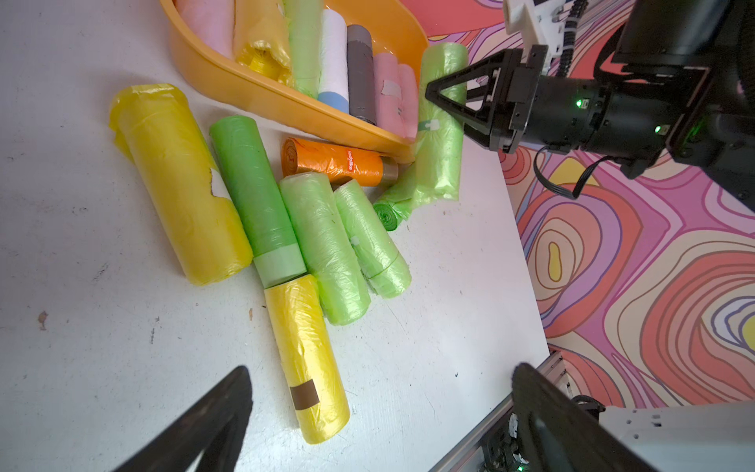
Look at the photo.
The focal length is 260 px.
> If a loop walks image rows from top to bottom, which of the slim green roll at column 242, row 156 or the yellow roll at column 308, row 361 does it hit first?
the slim green roll
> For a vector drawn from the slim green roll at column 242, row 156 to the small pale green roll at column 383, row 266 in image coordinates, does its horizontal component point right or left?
right
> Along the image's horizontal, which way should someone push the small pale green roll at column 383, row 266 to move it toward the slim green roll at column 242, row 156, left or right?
left
